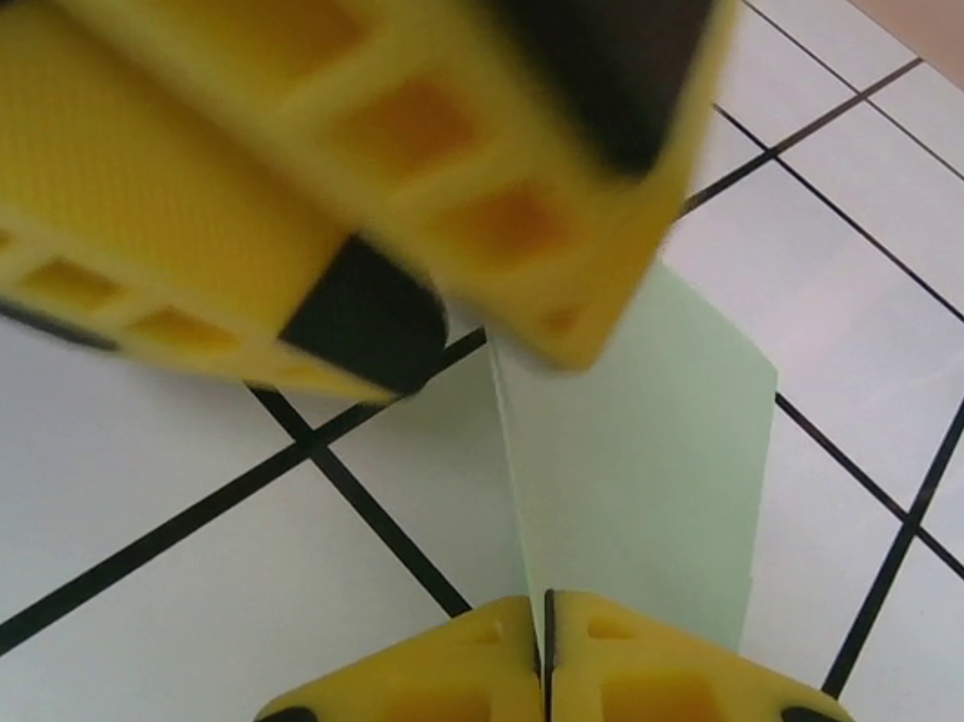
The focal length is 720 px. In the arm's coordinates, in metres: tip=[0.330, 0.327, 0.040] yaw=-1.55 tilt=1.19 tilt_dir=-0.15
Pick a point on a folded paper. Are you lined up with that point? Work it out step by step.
Folded paper: pixel (650, 456)
Where the gripper would land, going straight down: (479, 696)
Error right in the image ≈ 0.035 m
Error up in the image ≈ 0.050 m
Image right, in the arm's axes = (cos(yaw), sin(yaw)) = (cos(-1.55), sin(-1.55)) = (0.021, -1.000)
Image up, in the arm's axes = (-sin(yaw), cos(yaw)) = (1.000, 0.021)
Move = error right × image right + error up × image up = 0.035 × (0.021, -1.000) + 0.050 × (1.000, 0.021) = (0.051, -0.034) m
Target = tip + move = (0.330, 0.327) + (0.051, -0.034) = (0.381, 0.293) m
Length of the move = √(0.051² + (-0.034)²) = 0.061 m
Lined up (within 0.02 m)? 0.061 ≥ 0.02, so no
